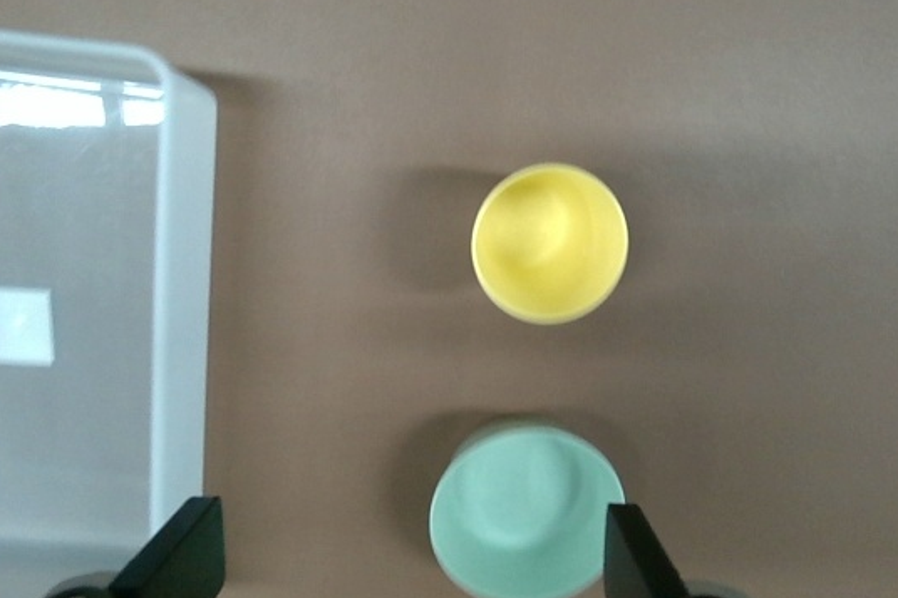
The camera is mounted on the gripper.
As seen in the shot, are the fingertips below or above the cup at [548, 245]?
below
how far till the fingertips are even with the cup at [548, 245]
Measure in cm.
24.0
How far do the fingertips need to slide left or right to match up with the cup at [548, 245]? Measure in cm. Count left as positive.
-6.6
